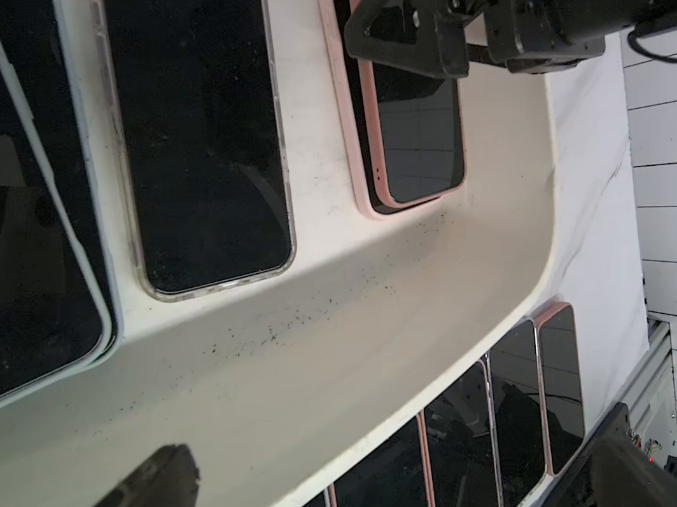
**The spot at [321, 70] is how far from the camera (mm)? Format: JSON**
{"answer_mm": 245}

**How far off is the spot at [662, 108] from whoever took this picture (mm)? Format: JSON**
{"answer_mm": 545}

**what is distance between the spot at [122, 316] and the spot at [662, 108]
(Unit: mm) Format: JSON**
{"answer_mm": 684}

**Please give distance of the spot at [44, 405] from the spot at [310, 362]. (Unit: mm) Format: JSON**
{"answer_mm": 112}

**Give me the depth of the spot at [629, 71]. (Unit: mm) Format: JSON**
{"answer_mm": 562}

